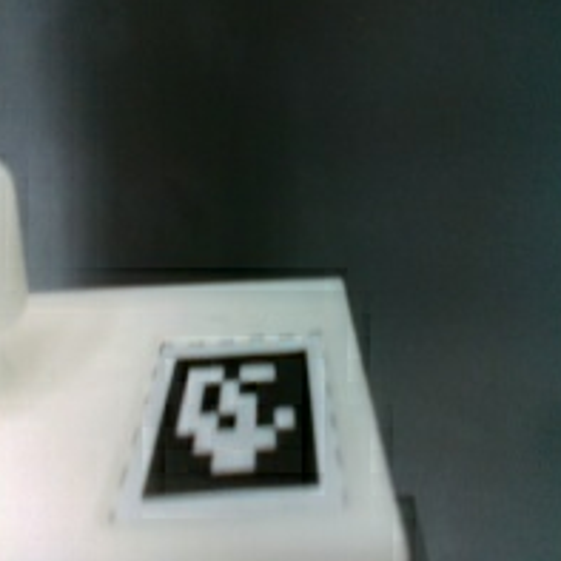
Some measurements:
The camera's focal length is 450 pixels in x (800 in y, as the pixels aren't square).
Determine the distance from the point at 408,44 to the point at 311,21. I need it in millimeters. Tell me briefly.
Answer:
Around 30 millimetres.
Camera-to-point at 72,237 range? I need it in millimeters. Tell me briefly.
Answer:
I'd estimate 139 millimetres.
At what distance from the camera does the point at 496,66 appear? I need it in millimeters. Tell me briefly.
Answer:
Looks like 138 millimetres.
Work out which of the point at 64,98 and the point at 539,425 is closer to the camera. Tell me briefly.
Answer:
Should be the point at 64,98.
How far is the point at 311,21 from me, looking through this camera? I need it in millimeters. Tell me briefly.
Answer:
About 132 millimetres from the camera.
